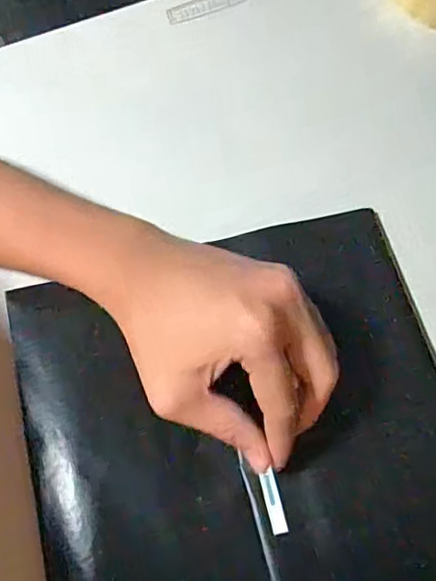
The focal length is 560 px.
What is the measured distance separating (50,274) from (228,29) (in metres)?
0.271

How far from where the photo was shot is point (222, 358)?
0.888ft

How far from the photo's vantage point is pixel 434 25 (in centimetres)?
47.0

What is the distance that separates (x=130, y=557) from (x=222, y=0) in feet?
1.388

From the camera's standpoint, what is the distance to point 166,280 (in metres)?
0.292

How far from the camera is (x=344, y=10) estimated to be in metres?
0.468

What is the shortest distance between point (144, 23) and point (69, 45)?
0.064 m

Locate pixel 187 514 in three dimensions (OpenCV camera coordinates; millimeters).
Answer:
(-17, 124, 320)

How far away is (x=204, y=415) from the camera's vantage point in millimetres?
289

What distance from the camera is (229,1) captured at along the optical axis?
46.8cm

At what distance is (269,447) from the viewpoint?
0.294 m

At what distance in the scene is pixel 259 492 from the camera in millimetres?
317

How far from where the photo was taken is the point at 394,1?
18.18 inches

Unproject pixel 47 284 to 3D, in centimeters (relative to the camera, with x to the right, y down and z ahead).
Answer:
(-10.9, -0.4, 35.9)

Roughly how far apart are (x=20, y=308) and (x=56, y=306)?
0.072ft

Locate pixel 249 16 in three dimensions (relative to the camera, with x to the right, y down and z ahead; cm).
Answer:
(2.7, -23.2, 46.6)

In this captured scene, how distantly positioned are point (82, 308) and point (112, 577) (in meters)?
0.153
